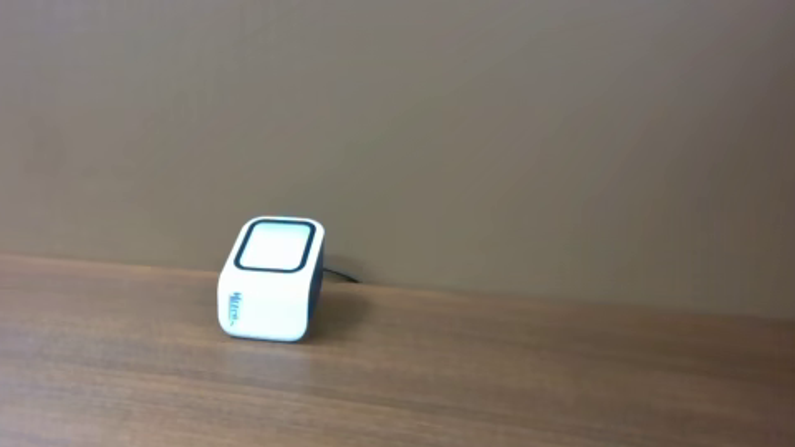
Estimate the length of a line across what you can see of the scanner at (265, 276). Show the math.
Physical size ≈ 9.5 cm
Opposite edges: (221, 273), (320, 281)
Apparent size = √((320 − 221)² + (281 − 273)²) = 99 px
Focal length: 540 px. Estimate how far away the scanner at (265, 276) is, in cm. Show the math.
Depth = focal length × physical size / apparent size = 540 × 9.5 / 99 = 51.8 cm
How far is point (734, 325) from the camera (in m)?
0.55
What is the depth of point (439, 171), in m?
0.57
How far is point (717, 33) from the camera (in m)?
0.47
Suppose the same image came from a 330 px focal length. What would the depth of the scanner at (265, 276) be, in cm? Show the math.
Depth = focal length × physical size / apparent size = 330 × 9.5 / 99 = 31.7 cm
